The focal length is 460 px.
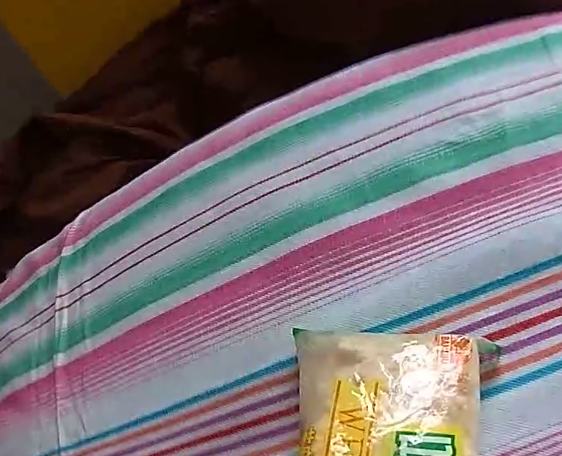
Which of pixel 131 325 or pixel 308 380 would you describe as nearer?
pixel 308 380

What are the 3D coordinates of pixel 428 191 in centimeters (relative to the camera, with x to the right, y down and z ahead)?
(5.1, -1.4, 15.5)

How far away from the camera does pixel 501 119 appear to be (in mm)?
158

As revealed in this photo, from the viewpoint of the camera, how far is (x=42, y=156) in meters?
0.46

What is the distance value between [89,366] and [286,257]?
0.345ft

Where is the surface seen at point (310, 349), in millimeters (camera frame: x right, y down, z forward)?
(8, 33, 122)

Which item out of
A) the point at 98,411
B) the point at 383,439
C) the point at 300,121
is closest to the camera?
the point at 383,439

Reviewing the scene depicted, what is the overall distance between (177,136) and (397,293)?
0.37 m

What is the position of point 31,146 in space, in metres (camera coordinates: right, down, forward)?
(-0.276, -0.105, 0.451)

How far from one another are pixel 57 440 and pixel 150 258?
0.311ft

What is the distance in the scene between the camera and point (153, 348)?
0.18m

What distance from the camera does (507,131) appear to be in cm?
15.4

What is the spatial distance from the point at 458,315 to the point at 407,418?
1.77 inches

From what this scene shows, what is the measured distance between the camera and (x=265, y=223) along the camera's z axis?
0.18 metres

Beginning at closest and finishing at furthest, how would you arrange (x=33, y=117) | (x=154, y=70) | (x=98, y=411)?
(x=98, y=411)
(x=33, y=117)
(x=154, y=70)

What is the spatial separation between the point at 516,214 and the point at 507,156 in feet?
0.08

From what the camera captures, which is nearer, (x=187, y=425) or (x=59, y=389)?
(x=187, y=425)

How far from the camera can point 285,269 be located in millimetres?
165

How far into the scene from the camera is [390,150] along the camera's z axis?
17.2 centimetres

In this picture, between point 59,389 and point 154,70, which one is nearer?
point 59,389

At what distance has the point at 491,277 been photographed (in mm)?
130

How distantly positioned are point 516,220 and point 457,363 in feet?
0.20

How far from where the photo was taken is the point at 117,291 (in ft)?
0.66
